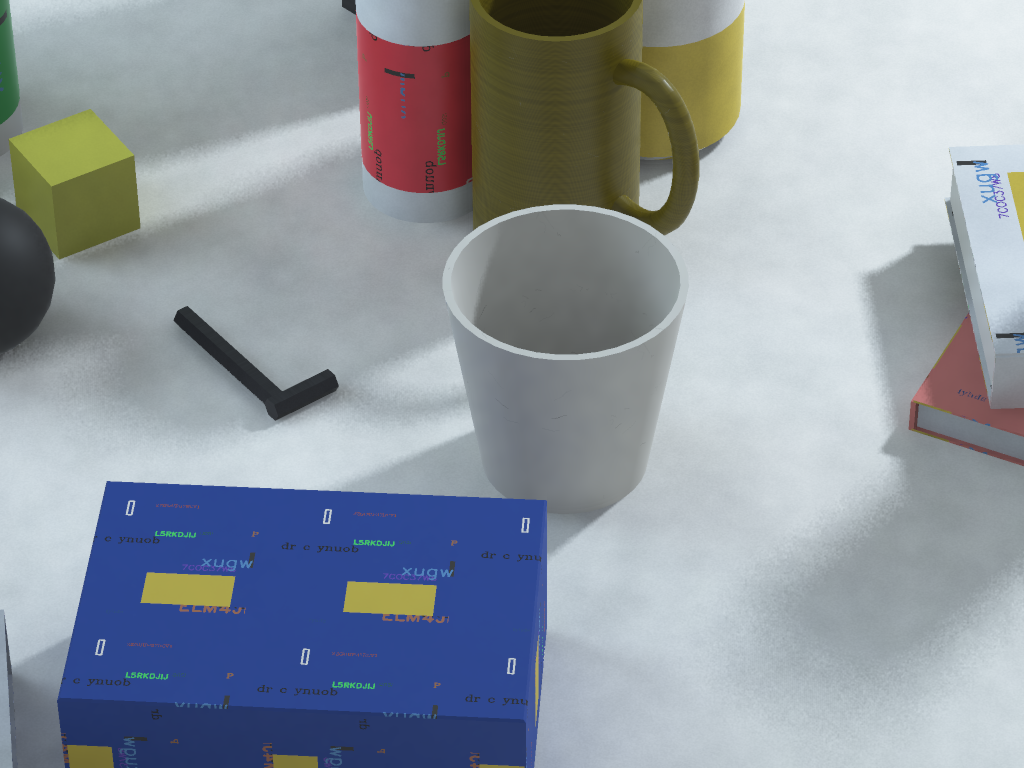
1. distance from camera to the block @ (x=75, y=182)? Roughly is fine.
roughly 146 centimeters
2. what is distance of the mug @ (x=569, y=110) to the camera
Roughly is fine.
roughly 141 centimeters
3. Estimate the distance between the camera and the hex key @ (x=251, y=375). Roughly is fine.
roughly 141 centimeters
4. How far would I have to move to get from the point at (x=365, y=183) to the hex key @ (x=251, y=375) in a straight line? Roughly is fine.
roughly 12 centimeters
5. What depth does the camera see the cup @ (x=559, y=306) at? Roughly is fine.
roughly 139 centimeters
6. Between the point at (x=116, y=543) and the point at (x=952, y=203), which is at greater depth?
the point at (x=952, y=203)
